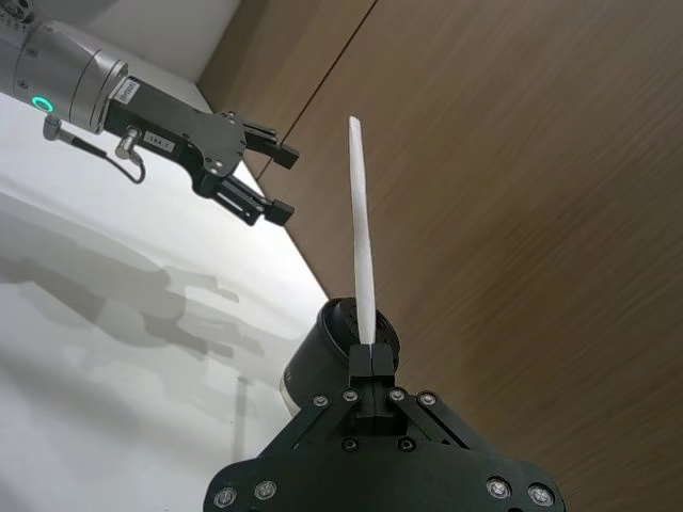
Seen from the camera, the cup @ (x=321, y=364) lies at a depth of 365 millimetres.
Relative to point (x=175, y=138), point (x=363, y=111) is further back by 297 millimetres.
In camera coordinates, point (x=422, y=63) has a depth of 545 millimetres.
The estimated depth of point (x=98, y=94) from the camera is 280 millimetres.
